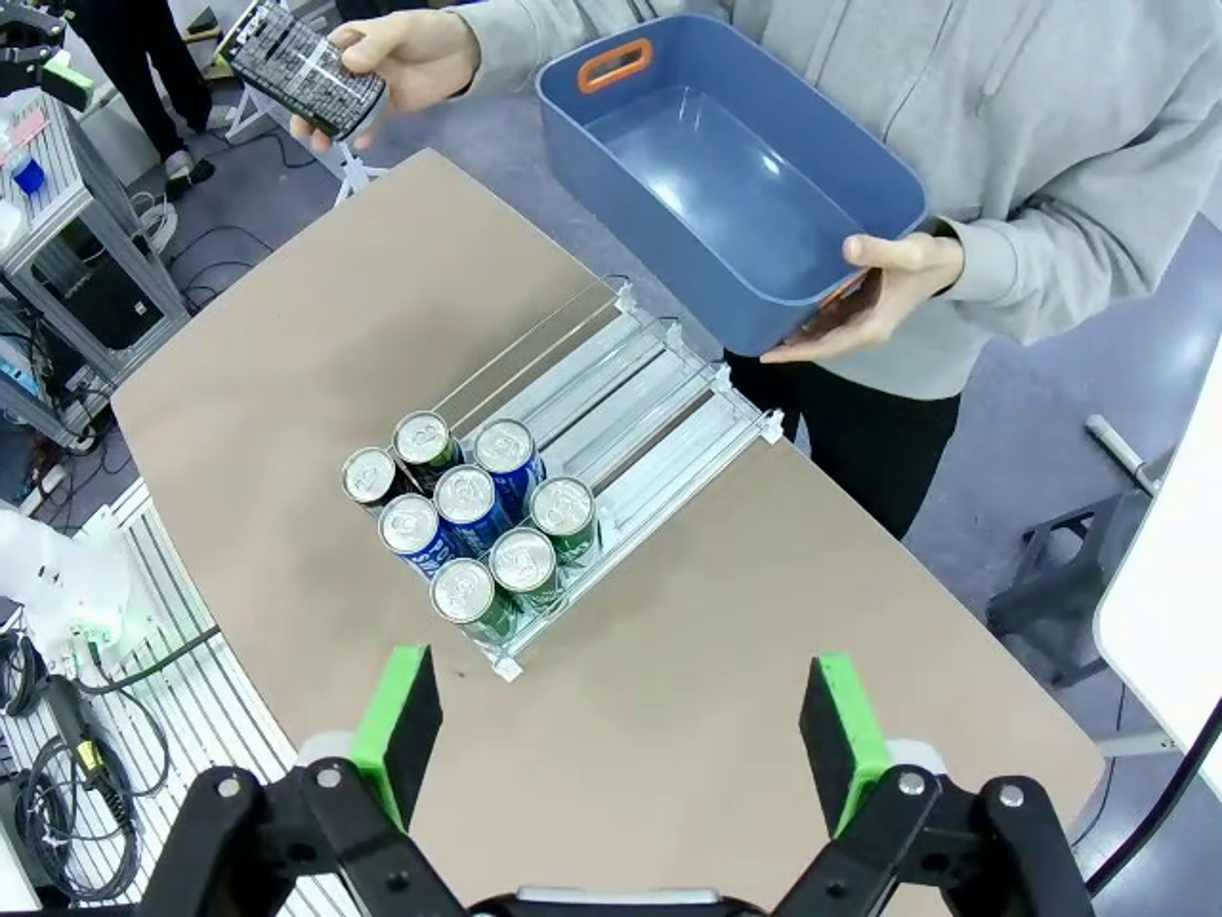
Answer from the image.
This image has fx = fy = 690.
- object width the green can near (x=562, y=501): 4.9 centimeters
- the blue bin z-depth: 53.2 centimeters
